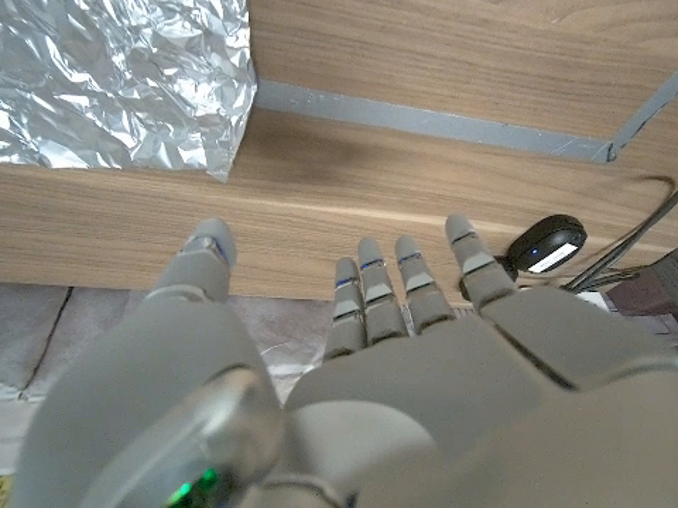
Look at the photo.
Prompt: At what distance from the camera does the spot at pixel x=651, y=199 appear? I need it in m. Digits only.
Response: 0.329

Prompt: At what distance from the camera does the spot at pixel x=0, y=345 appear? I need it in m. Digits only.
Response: 0.349

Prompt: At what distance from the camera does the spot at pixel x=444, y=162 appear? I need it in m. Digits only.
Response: 0.279

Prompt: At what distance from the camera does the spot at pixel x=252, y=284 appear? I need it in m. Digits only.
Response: 0.410

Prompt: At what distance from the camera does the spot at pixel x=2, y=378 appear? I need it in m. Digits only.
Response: 0.330

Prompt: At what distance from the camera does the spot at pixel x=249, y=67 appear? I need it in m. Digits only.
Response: 0.201

